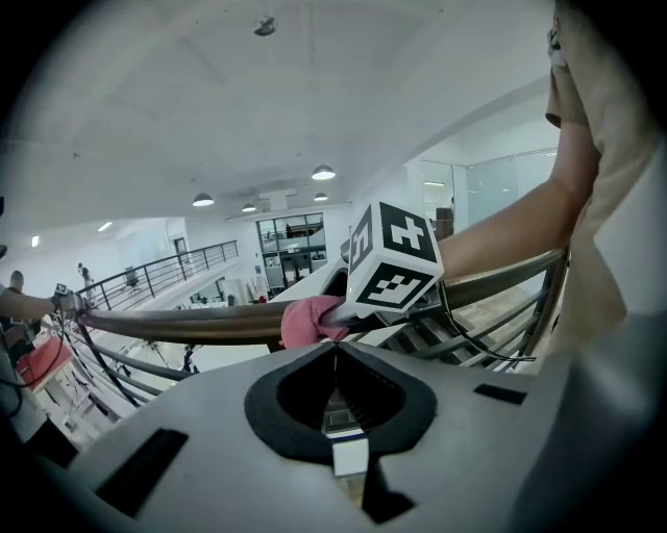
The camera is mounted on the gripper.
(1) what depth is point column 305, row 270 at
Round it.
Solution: about 878 cm
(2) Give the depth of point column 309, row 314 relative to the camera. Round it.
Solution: about 23 cm
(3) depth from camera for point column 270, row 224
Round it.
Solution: about 798 cm
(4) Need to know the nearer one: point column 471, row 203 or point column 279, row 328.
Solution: point column 279, row 328
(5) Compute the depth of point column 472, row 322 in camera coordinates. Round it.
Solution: about 152 cm
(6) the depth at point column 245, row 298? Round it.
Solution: about 819 cm
